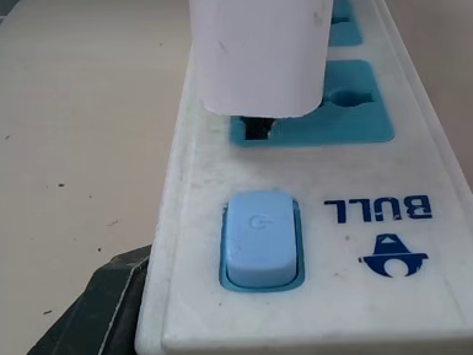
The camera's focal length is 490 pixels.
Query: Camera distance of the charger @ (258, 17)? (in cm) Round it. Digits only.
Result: 7
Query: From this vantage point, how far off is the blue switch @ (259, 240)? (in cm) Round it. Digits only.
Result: 7
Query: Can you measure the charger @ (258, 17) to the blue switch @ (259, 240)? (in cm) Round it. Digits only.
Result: 3
